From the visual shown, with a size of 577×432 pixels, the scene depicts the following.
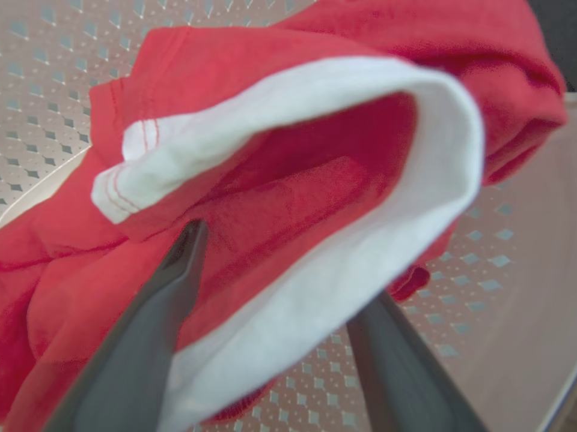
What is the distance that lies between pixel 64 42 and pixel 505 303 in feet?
0.727

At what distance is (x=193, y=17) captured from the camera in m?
0.153

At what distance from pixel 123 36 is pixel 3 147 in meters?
0.086

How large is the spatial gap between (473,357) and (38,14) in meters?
0.219

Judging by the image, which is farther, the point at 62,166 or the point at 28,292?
the point at 62,166

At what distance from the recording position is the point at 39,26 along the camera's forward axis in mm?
109

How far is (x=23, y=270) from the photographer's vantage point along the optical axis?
134mm

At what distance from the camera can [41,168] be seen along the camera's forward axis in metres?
0.169

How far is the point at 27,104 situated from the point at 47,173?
55 mm

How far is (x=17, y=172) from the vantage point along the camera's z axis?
158 millimetres

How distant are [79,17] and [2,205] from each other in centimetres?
12.2

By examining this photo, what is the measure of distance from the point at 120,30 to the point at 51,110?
5.8 centimetres

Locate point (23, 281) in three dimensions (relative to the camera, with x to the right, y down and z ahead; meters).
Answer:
(-0.129, 0.032, 0.133)

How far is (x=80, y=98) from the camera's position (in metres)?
0.153

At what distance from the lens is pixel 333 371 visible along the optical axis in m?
0.155

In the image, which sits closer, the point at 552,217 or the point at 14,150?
the point at 552,217

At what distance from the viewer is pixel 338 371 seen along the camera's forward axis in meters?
0.154

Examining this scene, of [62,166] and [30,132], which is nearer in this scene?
[30,132]

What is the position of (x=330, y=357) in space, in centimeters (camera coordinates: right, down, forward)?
(2.3, 7.7, 16.2)

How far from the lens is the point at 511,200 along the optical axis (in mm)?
135

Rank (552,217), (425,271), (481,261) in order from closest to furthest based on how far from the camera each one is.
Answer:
(552,217) → (481,261) → (425,271)

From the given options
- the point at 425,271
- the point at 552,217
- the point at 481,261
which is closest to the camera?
the point at 552,217

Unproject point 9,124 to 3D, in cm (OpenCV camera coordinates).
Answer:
(-14.0, -4.6, 13.3)
